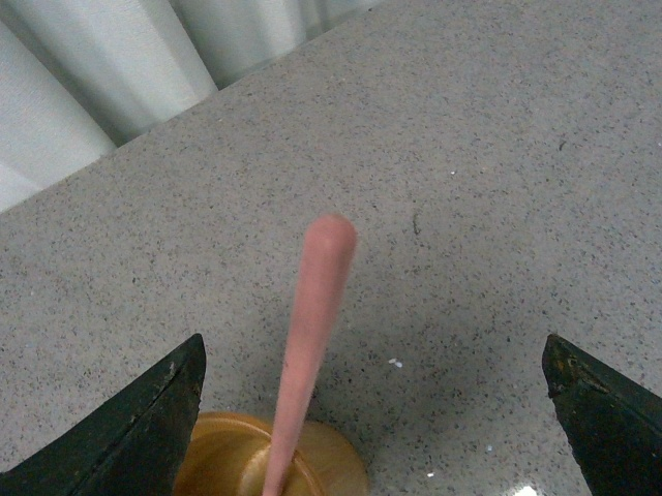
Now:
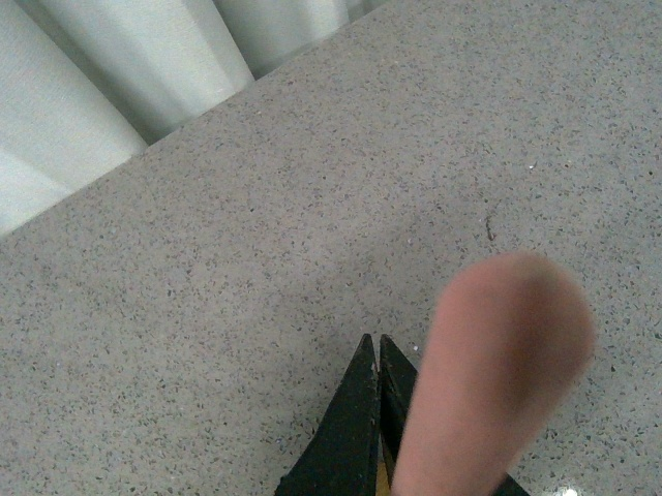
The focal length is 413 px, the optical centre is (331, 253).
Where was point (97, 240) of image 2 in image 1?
[67, 232]
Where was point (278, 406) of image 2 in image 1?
[229, 377]
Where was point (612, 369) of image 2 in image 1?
[509, 340]
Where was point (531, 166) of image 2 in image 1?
[452, 172]
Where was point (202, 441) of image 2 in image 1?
hidden
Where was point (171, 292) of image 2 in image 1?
[135, 280]
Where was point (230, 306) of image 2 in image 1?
[189, 291]
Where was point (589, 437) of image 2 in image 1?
[487, 395]
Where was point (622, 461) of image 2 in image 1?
[511, 413]
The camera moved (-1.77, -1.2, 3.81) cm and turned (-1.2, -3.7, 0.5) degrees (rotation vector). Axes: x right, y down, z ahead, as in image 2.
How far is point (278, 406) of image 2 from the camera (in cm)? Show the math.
In image 1: (229, 377)
Lens distortion: small
Without the rotation = (229, 377) rotated by (1.2, 3.7, -0.5) degrees = (258, 367)
Parallax in y = 367 − 406 = -39 px
Pixels from centre = 367 − 253 = 114 px
Depth = (focal length × move down − pixels from centre × move ahead) ÷ parallax = (413 × (-1.2) − 114 × 3.81) ÷ (-39) = (-495.6 − 434.34) ÷ (-39) = -929.94 ÷ (-39) = 23.8 cm
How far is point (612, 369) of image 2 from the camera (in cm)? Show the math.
In image 1: (509, 340)
Lens distortion: small
Without the rotation = (509, 340) rotated by (1.2, 3.7, -0.5) degrees = (541, 332)
Parallax in x = 541 − 612 = -71 px
Pixels from centre = 541 − 331 = 210 px
Depth = (focal length × move right − pixels from centre × move ahead) ÷ parallax = (413 × (-1.77) − 210 × 3.81) ÷ (-71) = (-731.01 − 800.1) ÷ (-71) = -1531.11 ÷ (-71) = 21.6 cm
